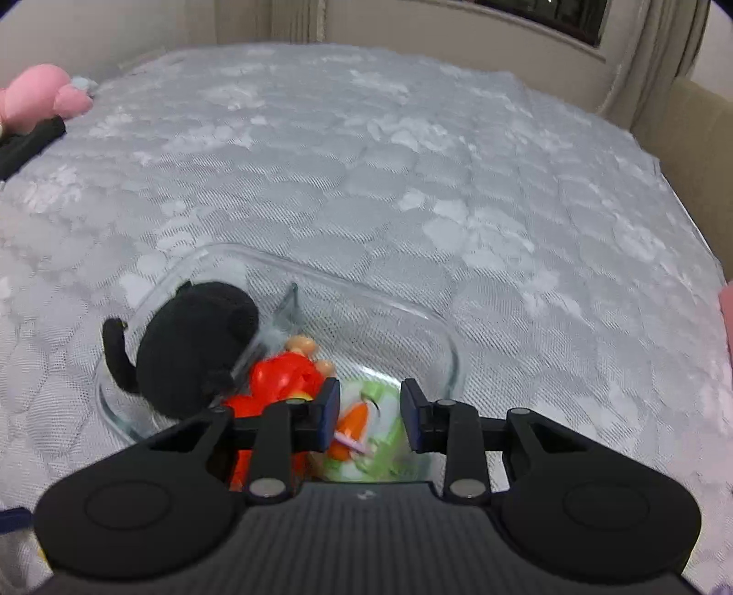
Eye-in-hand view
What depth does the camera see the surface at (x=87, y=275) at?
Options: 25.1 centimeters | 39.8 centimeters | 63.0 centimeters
25.1 centimeters
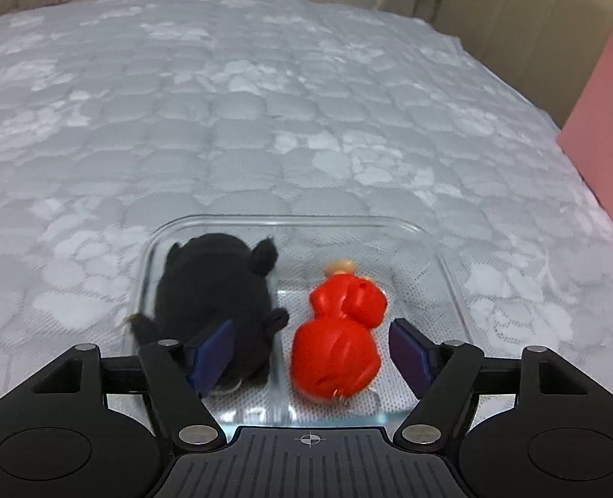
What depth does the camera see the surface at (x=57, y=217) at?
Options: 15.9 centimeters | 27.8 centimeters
27.8 centimeters
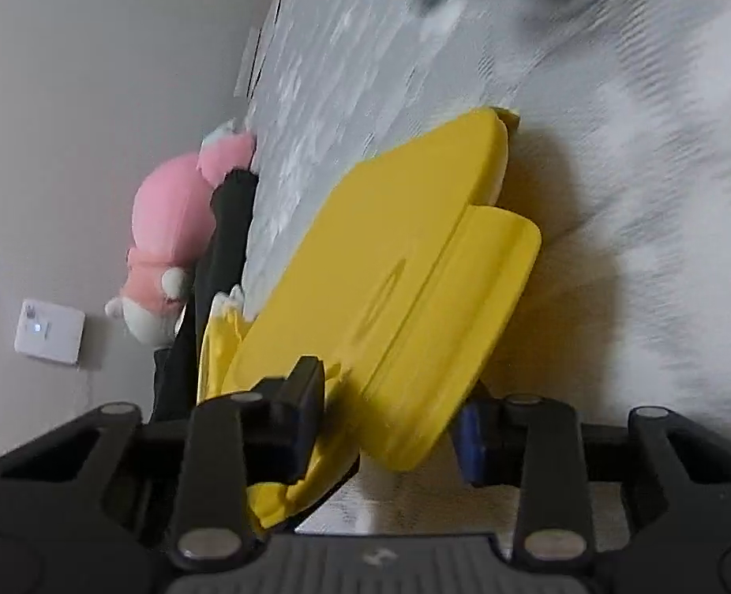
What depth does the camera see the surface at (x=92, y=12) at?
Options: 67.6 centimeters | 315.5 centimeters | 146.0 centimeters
146.0 centimeters
